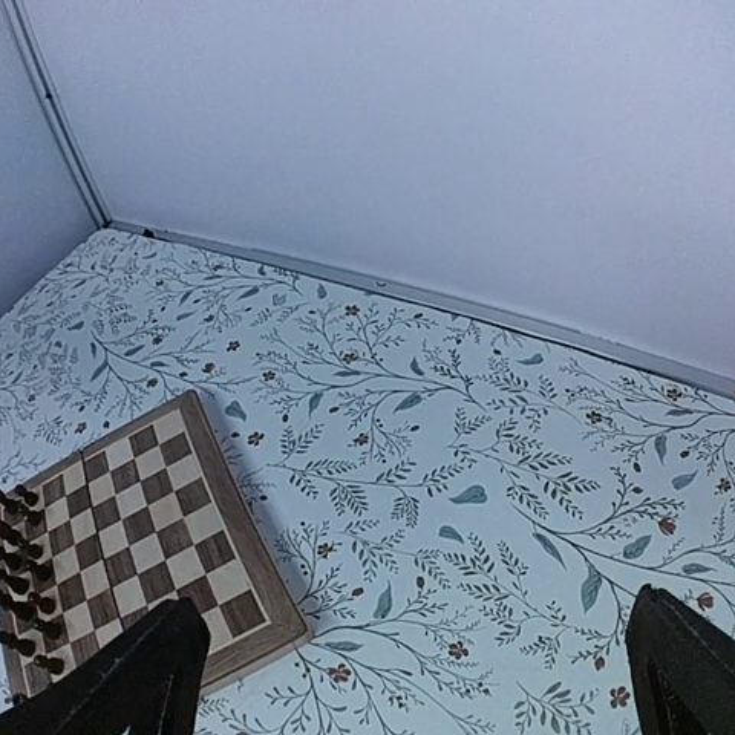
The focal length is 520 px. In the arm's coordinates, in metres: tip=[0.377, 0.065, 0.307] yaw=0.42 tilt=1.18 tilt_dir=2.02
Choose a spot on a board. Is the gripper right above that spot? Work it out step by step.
Board: pixel (143, 513)
Where the gripper would land: (451, 718)
Gap right in the image: about -0.267 m
Gap up in the image: about 0.163 m
Image right, in the arm's axes = (cos(yaw), sin(yaw)) = (cos(0.42), sin(0.42)) = (0.913, 0.408)
Image up, in the arm's axes = (-sin(yaw), cos(yaw)) = (-0.408, 0.913)
Move = gap right * image right + gap up * image up = -0.267 * (0.913, 0.408) + 0.163 * (-0.408, 0.913) = (-0.310, 0.040) m
Target = tip + move = (0.377, 0.065) + (-0.310, 0.040) = (0.067, 0.105) m
Length of the move = sqrt((-0.310)^2 + 0.040^2) = 0.313 m
Lined up (within 0.02 m)? 0.313 >= 0.02, so no
